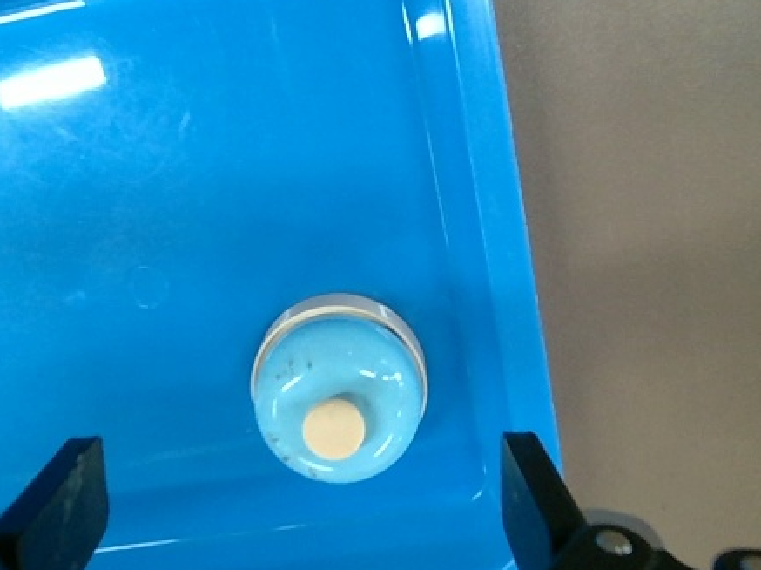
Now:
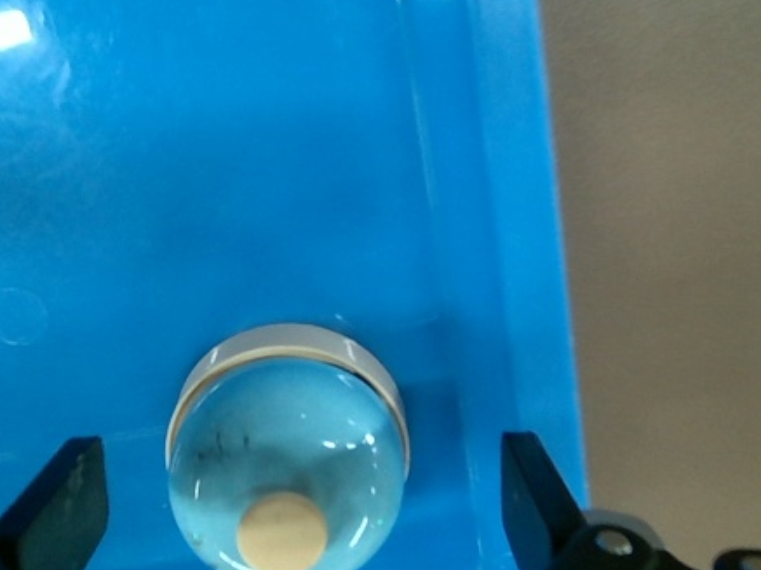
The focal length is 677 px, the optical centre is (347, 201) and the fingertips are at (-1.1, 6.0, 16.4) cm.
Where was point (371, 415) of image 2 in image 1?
[398, 355]
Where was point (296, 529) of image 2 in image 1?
[344, 423]
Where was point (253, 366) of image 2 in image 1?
[314, 320]
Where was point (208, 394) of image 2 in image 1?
[282, 338]
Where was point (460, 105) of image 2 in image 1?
[455, 133]
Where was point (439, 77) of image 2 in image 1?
[442, 113]
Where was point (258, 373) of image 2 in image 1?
[318, 325]
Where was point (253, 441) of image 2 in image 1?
[314, 366]
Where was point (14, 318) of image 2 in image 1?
[146, 288]
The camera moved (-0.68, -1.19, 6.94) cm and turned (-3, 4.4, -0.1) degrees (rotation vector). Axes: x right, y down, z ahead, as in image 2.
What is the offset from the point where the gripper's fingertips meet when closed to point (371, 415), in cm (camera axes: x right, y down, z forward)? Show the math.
Match in image 1: (398, 355)
Lens distortion: small
Without the rotation = (398, 355) rotated by (3, -4.4, 0.1) degrees = (345, 318)
Shift in y = 318 - 415 = -97 px
Pixels from centre = 318 - 201 = 117 px
Depth = (focal length * move down - pixels from centre * move ahead) / shift = (677 * (-1.19) - 117 * 6.94) / (-97) = (-805.63 - 811.98) / (-97) = -1617.61 / (-97) = 16.7 cm
Right of the camera = (x - centre x) * depth / focal length = (371 - 347) * 16.7 / 677 = 0.6 cm
Down from the camera = (y - centre y) * depth / focal length = (415 - 201) * 16.7 / 677 = 5.3 cm
From the fingertips = (right, down, depth) - fingertips = (0.6, 5.3, 16.7) - (-1.1, 6.0, 16.4) = (1.7, -0.7, 0.3) cm
If I closed now, would that point be between the fingertips? yes
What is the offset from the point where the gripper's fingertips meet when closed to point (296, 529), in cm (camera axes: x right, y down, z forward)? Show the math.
Match in image 1: (344, 423)
Lens distortion: small
Without the rotation = (344, 423) rotated by (3, -4.4, 0.1) degrees = (292, 385)
Shift in y = 385 - 529 = -144 px
Pixels from centre = 385 - 201 = 184 px
Depth = (focal length * move down - pixels from centre * move ahead) / shift = (677 * (-1.19) - 184 * 6.94) / (-144) = (-805.63 - 1276.96) / (-144) = -2082.59 / (-144) = 14.5 cm
Right of the camera = (x - centre x) * depth / focal length = (296 - 347) * 14.5 / 677 = -1.1 cm
Down from the camera = (y - centre y) * depth / focal length = (529 - 201) * 14.5 / 677 = 7.0 cm
From the fingertips = (right, down, depth) - fingertips = (-1.1, 7.0, 14.5) - (-1.1, 6.0, 16.4) = (0.0, 1.0, -1.9) cm
If I closed now, would that point be between the fingertips? yes
